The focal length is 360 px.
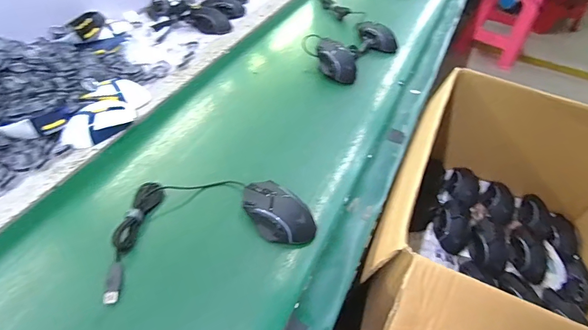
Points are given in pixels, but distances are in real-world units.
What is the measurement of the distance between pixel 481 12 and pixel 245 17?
5.724 ft

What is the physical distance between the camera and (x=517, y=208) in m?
0.788

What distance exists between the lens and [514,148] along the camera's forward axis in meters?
0.808

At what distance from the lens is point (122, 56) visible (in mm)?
735

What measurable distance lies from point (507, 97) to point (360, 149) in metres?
0.343

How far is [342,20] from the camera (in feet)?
3.143

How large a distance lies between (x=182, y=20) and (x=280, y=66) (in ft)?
0.929

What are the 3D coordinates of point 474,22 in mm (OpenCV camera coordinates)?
(1086, -862, 2142)

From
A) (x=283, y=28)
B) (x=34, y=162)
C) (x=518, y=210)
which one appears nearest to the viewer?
(x=34, y=162)

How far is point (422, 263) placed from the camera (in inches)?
16.28

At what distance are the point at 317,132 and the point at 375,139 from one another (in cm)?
10.8

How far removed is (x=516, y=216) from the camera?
0.784 m

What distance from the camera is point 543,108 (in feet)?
2.309

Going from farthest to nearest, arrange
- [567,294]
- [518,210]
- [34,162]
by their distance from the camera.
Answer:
1. [518,210]
2. [567,294]
3. [34,162]

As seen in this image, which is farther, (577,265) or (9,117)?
(577,265)

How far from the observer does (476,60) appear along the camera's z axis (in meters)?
2.260

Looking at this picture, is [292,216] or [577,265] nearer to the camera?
[292,216]

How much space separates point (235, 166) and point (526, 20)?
7.123 feet

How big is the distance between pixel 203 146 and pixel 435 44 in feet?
2.059

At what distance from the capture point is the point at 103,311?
423 mm

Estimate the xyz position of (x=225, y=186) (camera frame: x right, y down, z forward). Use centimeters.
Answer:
(-10.6, 3.4, 55.3)

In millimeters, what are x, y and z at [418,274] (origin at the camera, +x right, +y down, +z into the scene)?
(145, 128, 413)
